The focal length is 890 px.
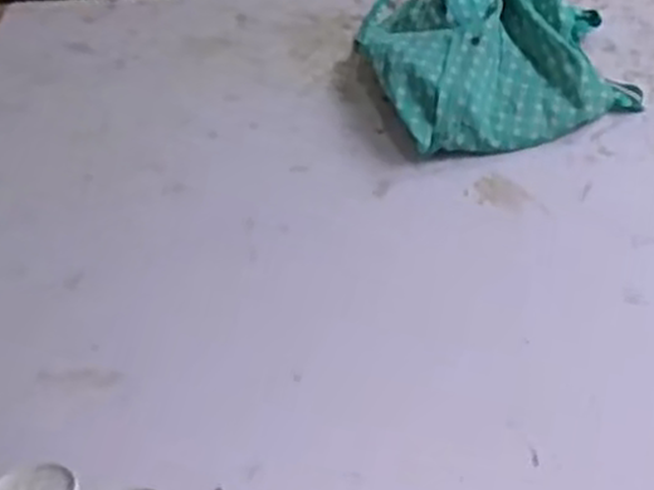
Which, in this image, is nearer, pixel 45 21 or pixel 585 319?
pixel 585 319

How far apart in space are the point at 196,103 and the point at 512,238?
375 mm

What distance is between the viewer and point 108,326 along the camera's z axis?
2.549 feet

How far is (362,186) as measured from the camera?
845 mm

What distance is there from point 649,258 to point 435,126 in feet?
0.763

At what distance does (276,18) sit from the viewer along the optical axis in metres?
1.064

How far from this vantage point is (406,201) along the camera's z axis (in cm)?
82.2

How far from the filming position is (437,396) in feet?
2.221

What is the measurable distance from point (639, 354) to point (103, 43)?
689 millimetres

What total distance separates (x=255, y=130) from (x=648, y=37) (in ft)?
1.395

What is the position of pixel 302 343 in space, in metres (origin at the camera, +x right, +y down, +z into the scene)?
(-0.016, 0.078, 0.733)

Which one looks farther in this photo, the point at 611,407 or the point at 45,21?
the point at 45,21

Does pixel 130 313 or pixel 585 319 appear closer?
pixel 585 319

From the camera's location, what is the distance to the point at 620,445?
0.620 meters

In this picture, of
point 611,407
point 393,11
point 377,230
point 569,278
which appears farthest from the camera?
point 393,11

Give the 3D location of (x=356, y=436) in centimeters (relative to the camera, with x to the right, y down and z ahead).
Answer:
(2.4, 14.0, 67.3)

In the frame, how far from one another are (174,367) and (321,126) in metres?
0.295

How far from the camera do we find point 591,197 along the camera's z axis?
2.567ft

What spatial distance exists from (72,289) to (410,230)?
28.2 centimetres

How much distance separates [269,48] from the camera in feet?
3.342

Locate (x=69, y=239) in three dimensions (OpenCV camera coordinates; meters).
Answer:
(-0.215, -0.006, 0.853)

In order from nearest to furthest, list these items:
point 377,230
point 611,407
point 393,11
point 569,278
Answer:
point 611,407 < point 569,278 < point 377,230 < point 393,11

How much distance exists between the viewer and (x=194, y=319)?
0.771 meters
